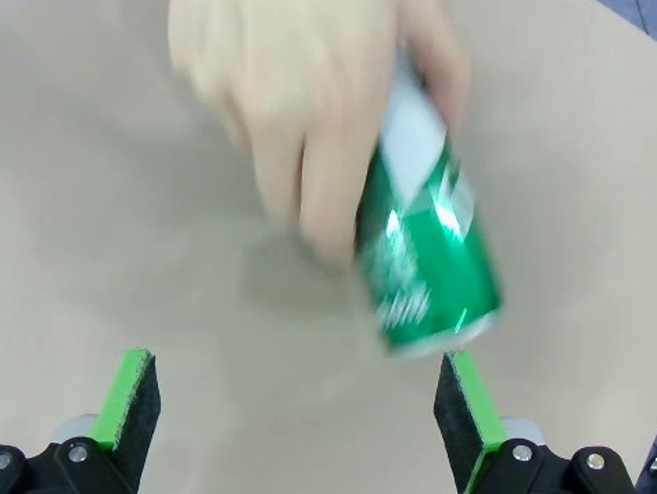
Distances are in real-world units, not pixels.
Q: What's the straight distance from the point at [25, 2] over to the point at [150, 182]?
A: 0.148m.
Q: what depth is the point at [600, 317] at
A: 0.281m.
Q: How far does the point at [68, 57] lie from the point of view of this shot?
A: 0.243m.
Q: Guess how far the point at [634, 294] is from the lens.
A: 0.285m.
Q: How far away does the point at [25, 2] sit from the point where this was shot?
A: 0.239m.
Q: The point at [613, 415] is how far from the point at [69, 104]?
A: 0.383m.
